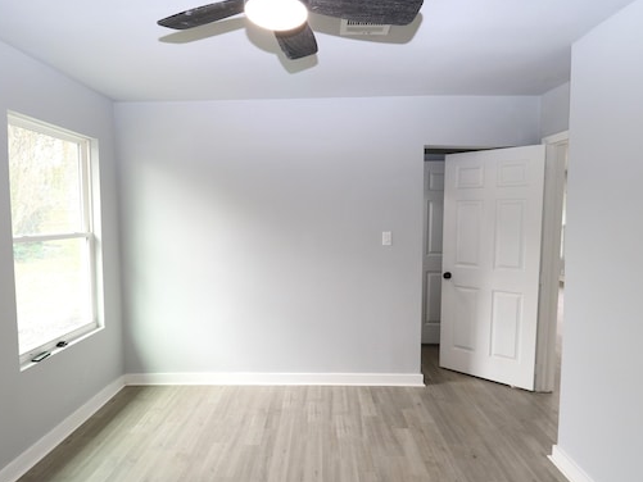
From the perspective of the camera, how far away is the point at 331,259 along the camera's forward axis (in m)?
2.94

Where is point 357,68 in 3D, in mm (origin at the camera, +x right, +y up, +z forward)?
(230, 1126, 2295)

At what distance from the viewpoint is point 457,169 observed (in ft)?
10.3

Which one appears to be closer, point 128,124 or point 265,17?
point 265,17

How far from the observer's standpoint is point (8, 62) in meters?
1.87

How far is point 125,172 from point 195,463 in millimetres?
2277

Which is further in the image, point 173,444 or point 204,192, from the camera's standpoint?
point 204,192

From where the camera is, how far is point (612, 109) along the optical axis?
171 cm

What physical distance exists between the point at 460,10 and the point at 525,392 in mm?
2805

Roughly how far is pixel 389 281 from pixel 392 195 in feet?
2.37

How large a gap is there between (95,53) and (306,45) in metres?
1.39

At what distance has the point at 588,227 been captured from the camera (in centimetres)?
185

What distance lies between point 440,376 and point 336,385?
0.97m

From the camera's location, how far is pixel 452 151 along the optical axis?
342cm

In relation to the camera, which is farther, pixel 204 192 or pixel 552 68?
pixel 204 192

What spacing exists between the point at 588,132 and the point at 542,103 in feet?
3.95

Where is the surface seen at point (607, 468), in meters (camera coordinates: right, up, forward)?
(1.40, -1.12, 1.72)

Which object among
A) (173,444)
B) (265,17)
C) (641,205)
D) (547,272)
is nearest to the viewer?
(265,17)

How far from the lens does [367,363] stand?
2974 millimetres

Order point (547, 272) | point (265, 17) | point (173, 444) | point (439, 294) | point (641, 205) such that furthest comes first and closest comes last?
point (439, 294) > point (547, 272) > point (173, 444) > point (641, 205) > point (265, 17)

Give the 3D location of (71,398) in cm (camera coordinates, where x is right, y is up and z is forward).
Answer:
(-173, -109, 232)

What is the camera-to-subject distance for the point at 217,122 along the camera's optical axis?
287 centimetres

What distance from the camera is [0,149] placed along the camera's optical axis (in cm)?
181
